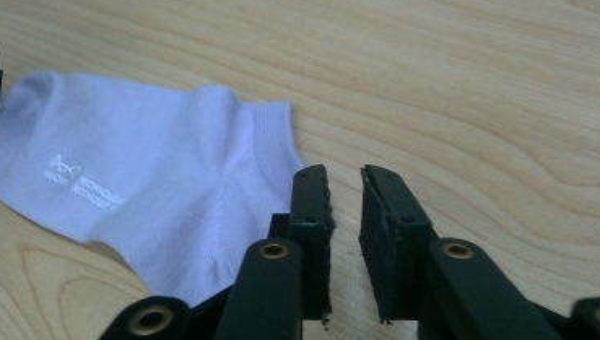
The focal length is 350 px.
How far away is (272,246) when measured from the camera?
0.073 metres

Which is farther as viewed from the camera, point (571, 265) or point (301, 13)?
point (301, 13)

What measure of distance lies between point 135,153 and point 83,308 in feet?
0.211

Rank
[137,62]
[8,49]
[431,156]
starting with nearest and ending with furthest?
[431,156], [137,62], [8,49]

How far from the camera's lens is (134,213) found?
0.435 feet

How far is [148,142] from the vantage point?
6.31 inches

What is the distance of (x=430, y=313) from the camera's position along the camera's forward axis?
0.235ft

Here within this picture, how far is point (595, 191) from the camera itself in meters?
0.118

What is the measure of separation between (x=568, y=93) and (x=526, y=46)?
0.104 ft

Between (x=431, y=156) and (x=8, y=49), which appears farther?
(x=8, y=49)

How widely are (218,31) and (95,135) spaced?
0.287 ft

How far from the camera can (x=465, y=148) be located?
0.443 ft

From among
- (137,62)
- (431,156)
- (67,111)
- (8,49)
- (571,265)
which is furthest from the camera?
(8,49)

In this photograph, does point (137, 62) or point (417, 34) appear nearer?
point (417, 34)

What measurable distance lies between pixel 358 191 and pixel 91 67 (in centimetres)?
17.0

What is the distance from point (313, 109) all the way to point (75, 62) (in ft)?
0.487

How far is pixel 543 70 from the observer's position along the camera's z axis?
150 mm

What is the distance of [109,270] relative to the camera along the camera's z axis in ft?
0.434

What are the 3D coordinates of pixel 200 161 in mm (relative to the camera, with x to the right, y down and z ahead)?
(-40, -3, 143)

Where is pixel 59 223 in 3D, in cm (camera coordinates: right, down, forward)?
(-9.5, 2.1, 14.2)

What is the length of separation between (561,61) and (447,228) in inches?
3.90

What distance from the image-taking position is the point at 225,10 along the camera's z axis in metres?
0.212

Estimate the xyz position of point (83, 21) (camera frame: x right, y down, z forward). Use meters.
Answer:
(-0.138, -0.095, 0.230)
